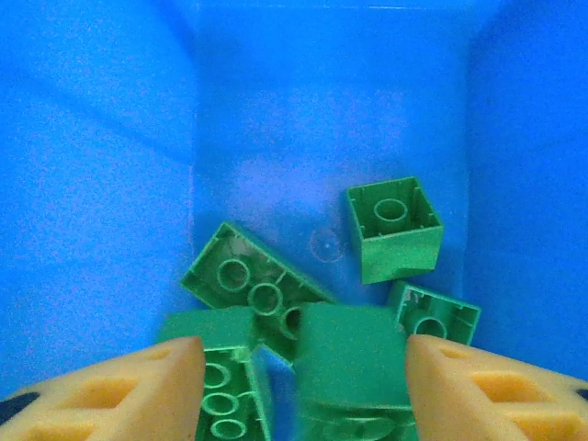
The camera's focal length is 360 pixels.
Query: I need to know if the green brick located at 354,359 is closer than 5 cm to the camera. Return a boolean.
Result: false
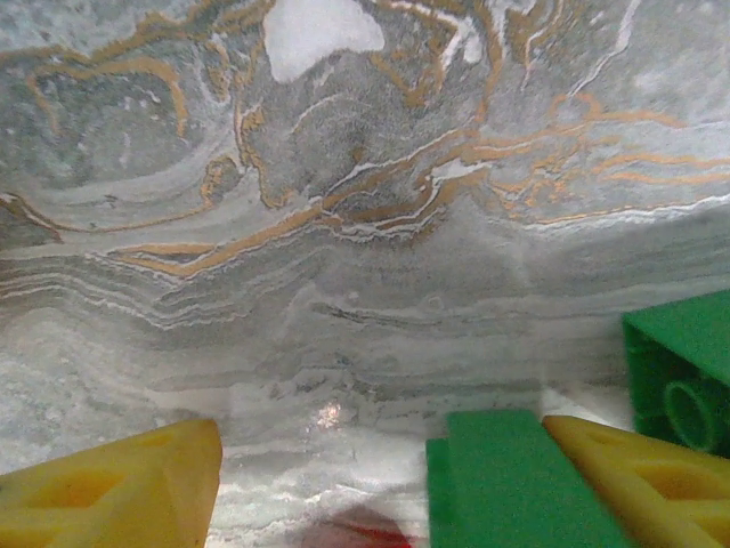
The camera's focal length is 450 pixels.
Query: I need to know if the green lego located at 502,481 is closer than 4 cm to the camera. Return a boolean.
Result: false
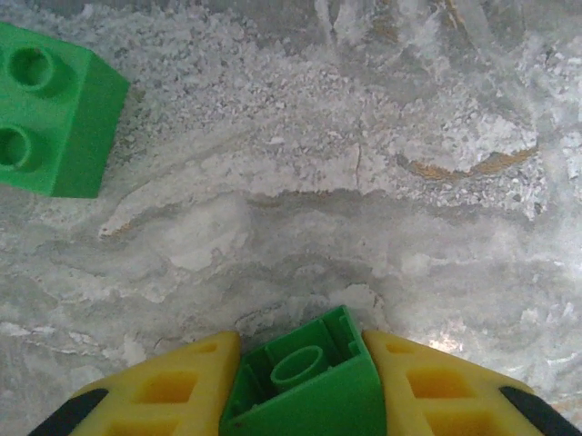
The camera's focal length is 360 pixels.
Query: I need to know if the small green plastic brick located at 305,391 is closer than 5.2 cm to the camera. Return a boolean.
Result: false
